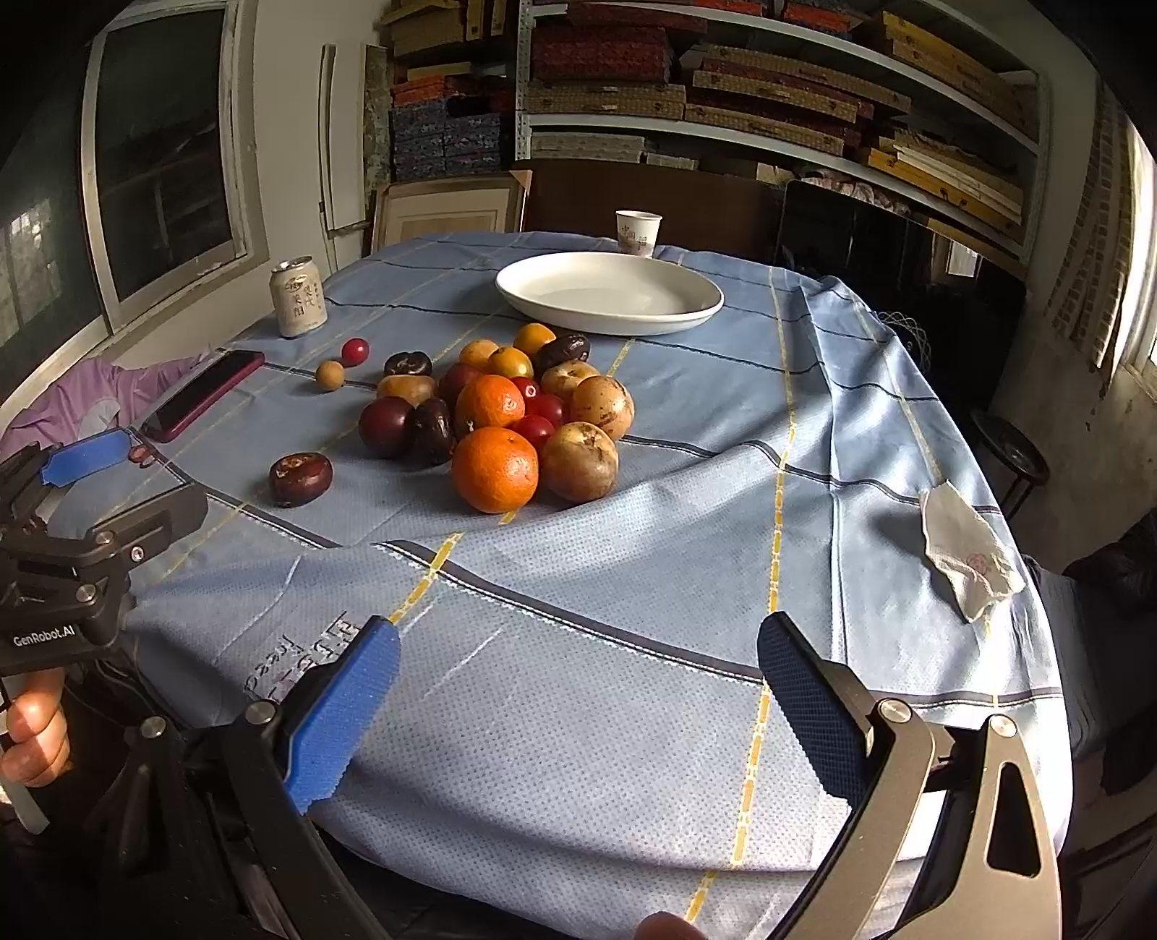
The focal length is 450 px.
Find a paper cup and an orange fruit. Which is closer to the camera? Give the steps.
Paper cup: at (636, 226), depth ≈ 59.5 cm
Orange fruit: at (496, 461), depth ≈ 22.2 cm
Comparison: 22.2 < 59.5
Answer: orange fruit
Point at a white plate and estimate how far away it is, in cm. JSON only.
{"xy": [588, 291], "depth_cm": 51.1}
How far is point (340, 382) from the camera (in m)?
0.340
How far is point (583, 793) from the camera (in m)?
0.130
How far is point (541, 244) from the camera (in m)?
0.717
